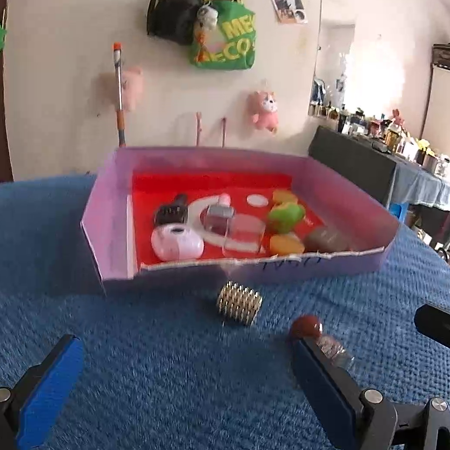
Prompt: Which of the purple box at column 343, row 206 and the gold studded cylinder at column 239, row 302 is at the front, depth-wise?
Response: The gold studded cylinder.

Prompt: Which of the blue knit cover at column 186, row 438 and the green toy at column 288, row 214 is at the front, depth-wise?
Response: The blue knit cover.

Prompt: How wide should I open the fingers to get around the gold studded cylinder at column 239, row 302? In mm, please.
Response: 31 mm.

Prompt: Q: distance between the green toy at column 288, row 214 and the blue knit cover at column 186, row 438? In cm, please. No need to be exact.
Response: 25 cm.

